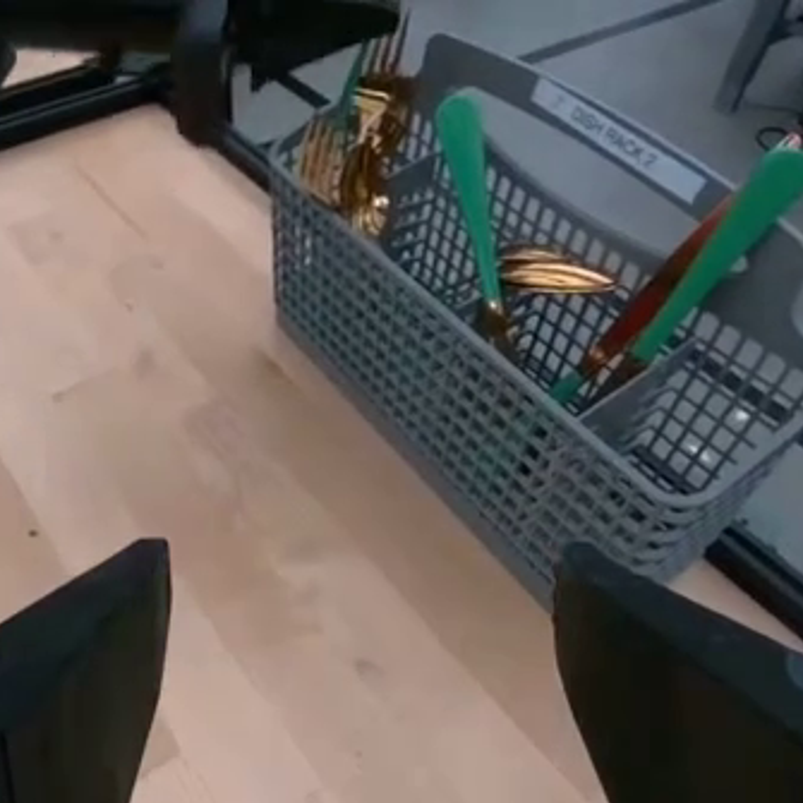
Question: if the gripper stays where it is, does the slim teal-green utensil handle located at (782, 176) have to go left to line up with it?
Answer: Yes.

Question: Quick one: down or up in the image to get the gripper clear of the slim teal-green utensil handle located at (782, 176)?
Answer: Down.

